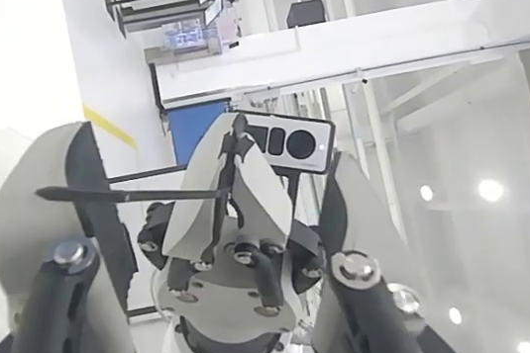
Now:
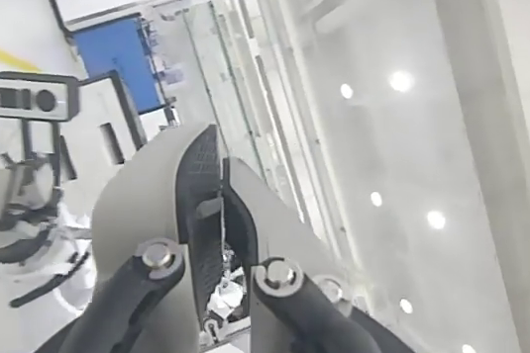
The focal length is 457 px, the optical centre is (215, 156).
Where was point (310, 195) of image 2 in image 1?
hidden
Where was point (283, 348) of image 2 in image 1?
on the gripper
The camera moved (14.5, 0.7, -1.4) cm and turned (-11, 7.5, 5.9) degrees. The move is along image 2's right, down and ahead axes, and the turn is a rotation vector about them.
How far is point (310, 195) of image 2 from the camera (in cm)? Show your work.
In image 1: hidden, so can't triangulate
Depth by eye: about 487.0 cm
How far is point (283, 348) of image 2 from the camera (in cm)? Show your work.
In image 1: it moves with the camera, so can't triangulate
Depth by eye: about 8.7 cm
